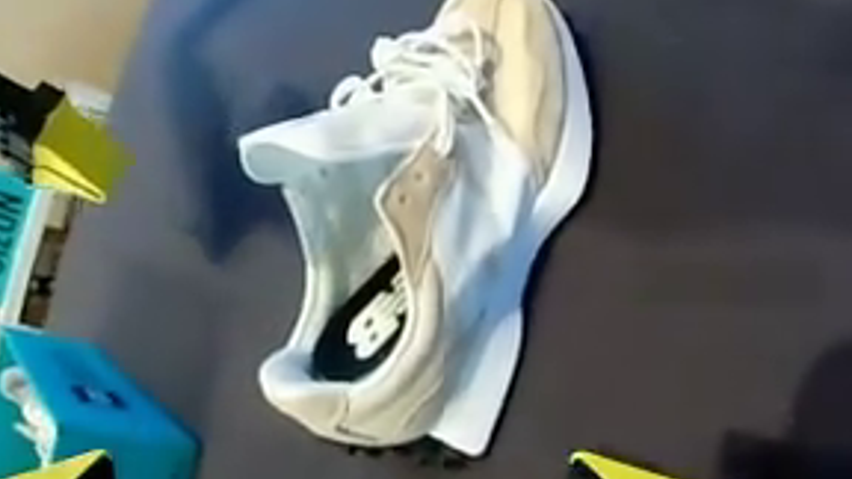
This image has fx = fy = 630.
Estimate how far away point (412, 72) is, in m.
0.309
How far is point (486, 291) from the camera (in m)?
0.298
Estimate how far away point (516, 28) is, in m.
0.313
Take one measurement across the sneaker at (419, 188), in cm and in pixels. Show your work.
Actual size: about 21.8 cm
Edge pixels: (406, 32), (442, 445)
Size in the image = sqrt((442 - 406)^2 + (445 - 32)^2) = 415 px
